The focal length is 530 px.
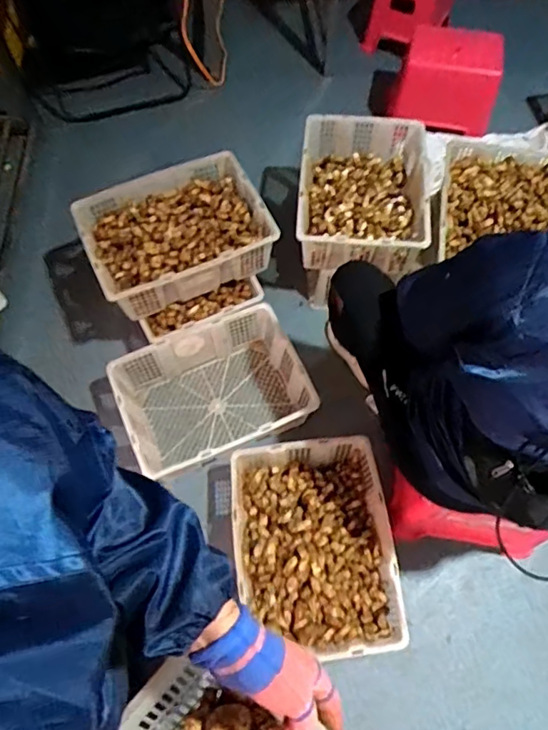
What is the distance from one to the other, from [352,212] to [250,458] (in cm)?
76.6

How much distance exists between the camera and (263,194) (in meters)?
2.00

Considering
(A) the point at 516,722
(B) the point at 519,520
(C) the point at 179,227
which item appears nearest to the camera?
(B) the point at 519,520

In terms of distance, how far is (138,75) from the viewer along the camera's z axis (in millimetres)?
2521

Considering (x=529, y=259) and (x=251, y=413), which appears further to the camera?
(x=251, y=413)

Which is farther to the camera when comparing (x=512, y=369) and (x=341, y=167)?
(x=341, y=167)

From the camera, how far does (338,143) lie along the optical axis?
5.411ft

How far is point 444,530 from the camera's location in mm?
1329

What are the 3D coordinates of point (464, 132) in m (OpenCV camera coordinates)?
(0.677, -0.830, 1.897)

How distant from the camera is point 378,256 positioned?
1.51 metres

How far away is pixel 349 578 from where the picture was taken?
4.116ft

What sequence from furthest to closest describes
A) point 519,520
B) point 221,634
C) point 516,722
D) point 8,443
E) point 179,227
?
point 179,227
point 516,722
point 519,520
point 221,634
point 8,443

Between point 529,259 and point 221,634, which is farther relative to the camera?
point 529,259

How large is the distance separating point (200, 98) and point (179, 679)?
216.8 centimetres

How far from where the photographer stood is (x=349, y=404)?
161.8 centimetres

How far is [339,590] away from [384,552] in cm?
14.0

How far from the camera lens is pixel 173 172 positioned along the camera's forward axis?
5.192 ft

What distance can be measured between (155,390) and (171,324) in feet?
0.68

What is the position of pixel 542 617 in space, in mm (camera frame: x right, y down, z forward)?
(674, 635, 1336)

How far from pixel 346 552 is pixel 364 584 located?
8.0cm

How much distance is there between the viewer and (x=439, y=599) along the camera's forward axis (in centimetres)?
135.3

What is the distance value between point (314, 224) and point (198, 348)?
1.662ft

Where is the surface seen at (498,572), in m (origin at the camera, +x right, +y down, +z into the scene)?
(0.581, 0.538, 1.378)
